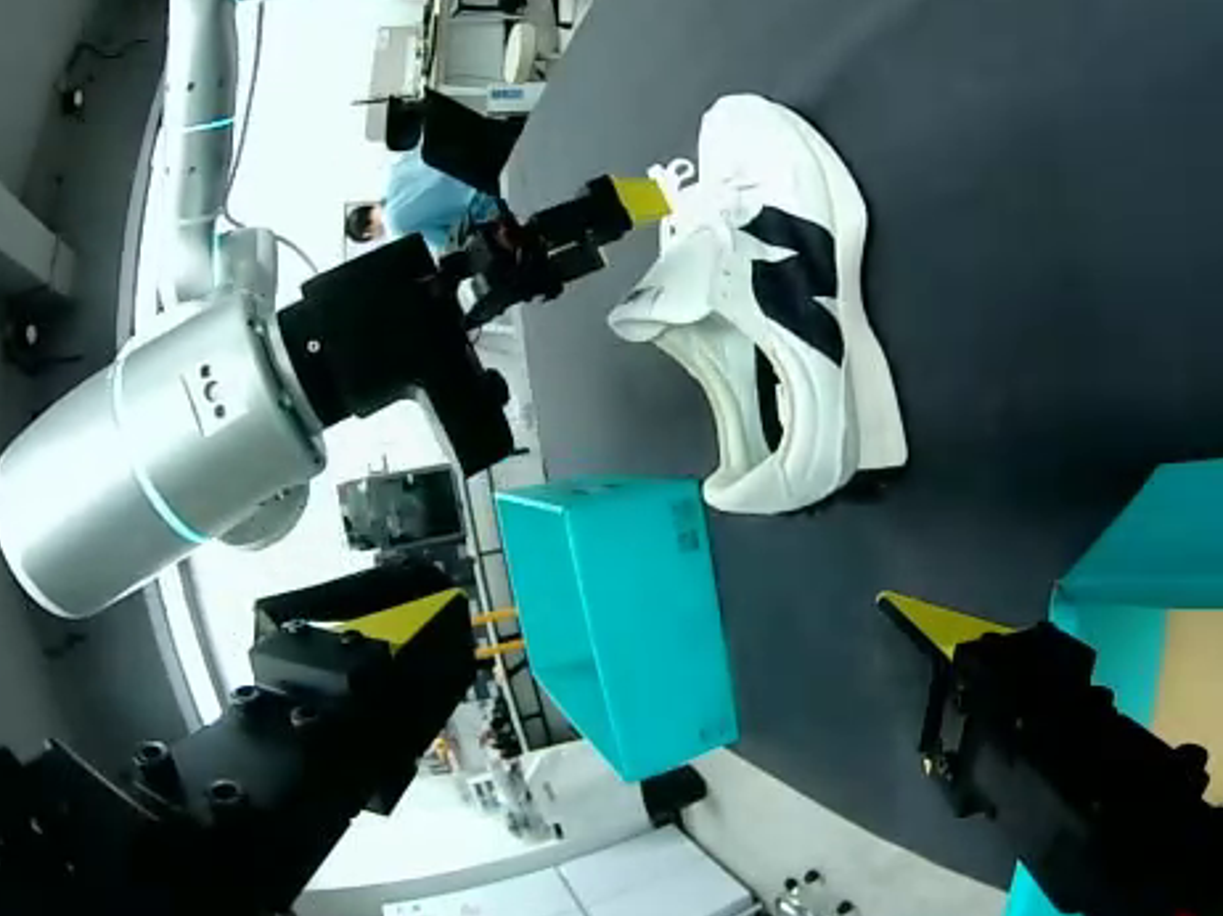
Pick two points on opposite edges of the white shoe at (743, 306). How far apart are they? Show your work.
True size: about 15.0 cm
Endpoints: (616, 329), (858, 286)
Apparent size = sqrt((858 - 616)^2 + (329 - 286)^2) = 246 px
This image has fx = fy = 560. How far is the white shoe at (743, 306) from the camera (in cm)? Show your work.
Depth = focal length * true size / apparent size = 560 * 15.0 / 246 = 34.1 cm
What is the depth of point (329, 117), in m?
2.790
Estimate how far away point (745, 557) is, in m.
0.488
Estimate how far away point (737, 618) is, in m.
0.510
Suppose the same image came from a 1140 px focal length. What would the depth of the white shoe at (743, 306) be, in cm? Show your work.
Depth = focal length * true size / apparent size = 1140 * 15.0 / 246 = 69.5 cm
